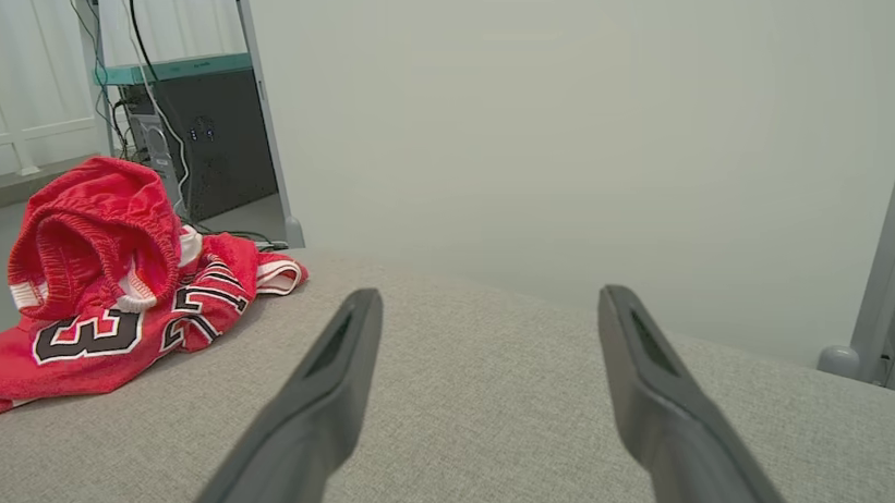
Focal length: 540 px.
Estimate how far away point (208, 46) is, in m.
2.802
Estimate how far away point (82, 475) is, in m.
0.297
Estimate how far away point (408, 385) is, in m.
0.353
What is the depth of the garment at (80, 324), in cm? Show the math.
Actual span ≈ 13.2 cm
Opposite edges: (19, 231), (120, 385)
Span in pixels = √((120 − 19)² + (385 − 231)²) = 184 px
Distance = focal length × actual span / span in pixels = 540 × 13.2 / 184 = 38.7 cm
